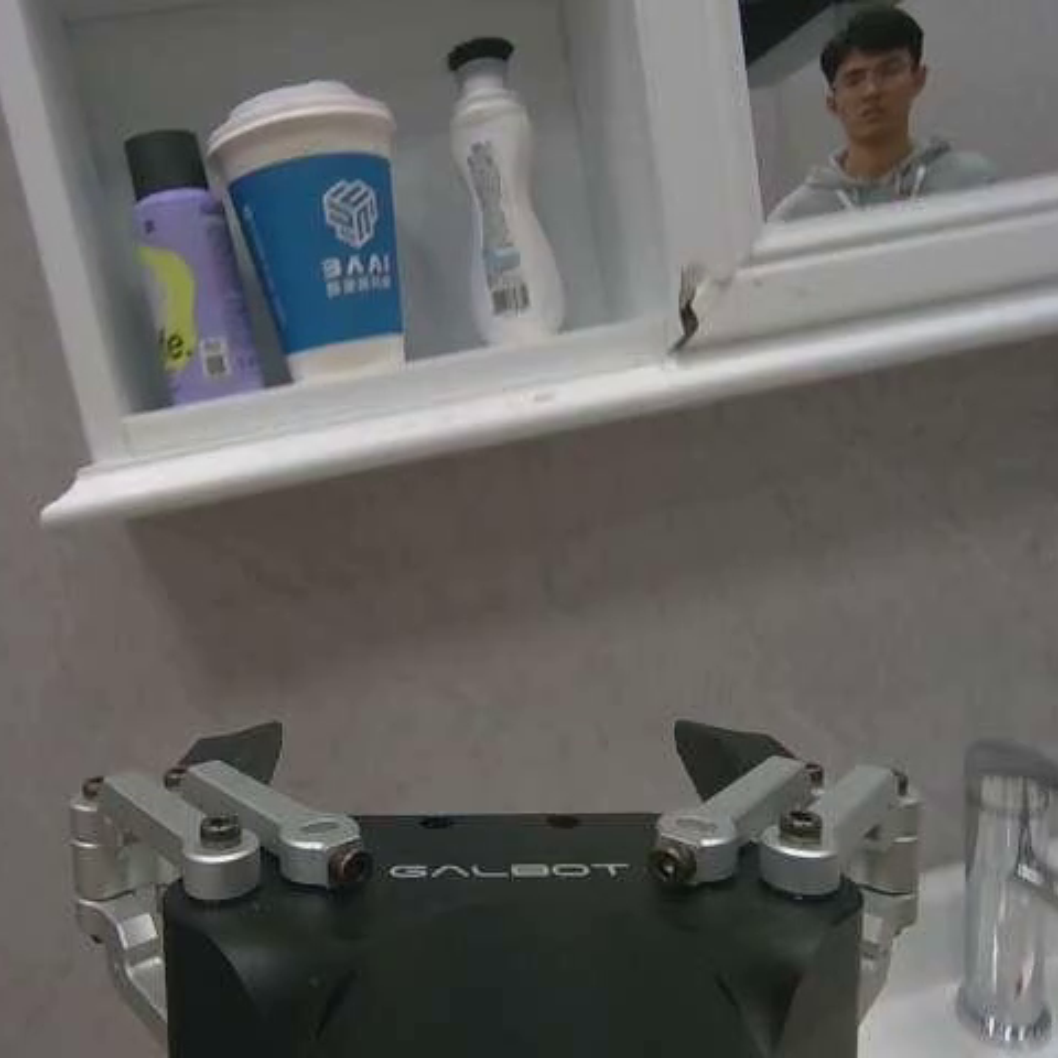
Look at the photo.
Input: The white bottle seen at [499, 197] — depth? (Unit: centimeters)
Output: Around 42.9 centimeters.
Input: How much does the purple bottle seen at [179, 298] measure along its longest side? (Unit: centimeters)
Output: It measures roughly 11.9 centimeters.
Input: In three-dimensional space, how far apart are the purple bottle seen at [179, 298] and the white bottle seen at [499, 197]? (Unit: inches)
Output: They're about 6.4 inches apart.
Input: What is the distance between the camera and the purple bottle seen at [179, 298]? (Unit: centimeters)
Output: Approximately 39.5 centimeters.
